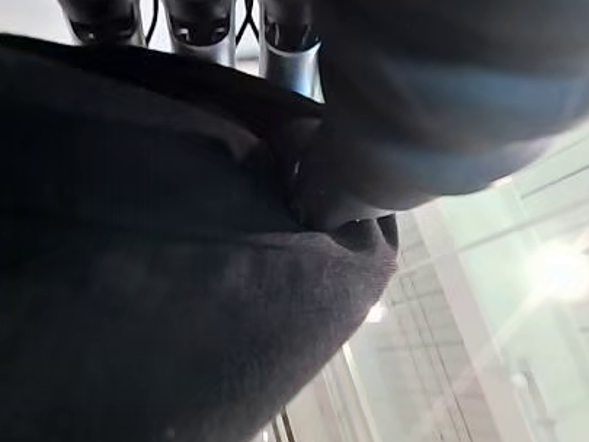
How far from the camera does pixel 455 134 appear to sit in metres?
0.08

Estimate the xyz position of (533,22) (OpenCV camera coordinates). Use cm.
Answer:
(3.2, -2.7, 6.4)

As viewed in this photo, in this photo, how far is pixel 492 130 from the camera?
0.08 metres

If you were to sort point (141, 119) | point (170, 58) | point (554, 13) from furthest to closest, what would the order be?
point (170, 58)
point (141, 119)
point (554, 13)

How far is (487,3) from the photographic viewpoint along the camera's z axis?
0.207 feet

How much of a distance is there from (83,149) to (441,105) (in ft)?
0.20

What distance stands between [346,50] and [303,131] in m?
0.04

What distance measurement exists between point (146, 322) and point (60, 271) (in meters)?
0.02

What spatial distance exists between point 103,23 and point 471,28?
0.11 metres

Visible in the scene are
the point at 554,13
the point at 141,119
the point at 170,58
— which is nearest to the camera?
the point at 554,13

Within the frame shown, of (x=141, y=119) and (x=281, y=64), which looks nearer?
(x=141, y=119)

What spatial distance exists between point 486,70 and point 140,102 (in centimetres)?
6.4

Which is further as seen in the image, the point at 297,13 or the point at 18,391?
the point at 297,13

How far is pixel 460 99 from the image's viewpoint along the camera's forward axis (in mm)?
75

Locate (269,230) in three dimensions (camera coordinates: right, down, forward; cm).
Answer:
(-0.6, 0.2, 10.1)

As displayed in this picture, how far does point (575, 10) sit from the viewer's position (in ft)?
0.20

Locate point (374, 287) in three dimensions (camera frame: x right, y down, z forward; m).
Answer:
(0.020, 0.017, 0.115)

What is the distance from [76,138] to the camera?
8.1 cm

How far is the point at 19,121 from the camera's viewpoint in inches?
2.97

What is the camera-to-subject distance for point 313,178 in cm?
10.2

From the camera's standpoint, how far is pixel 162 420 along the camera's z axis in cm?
7.5

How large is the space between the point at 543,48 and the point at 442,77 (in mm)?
14

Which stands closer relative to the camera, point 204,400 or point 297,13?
point 204,400
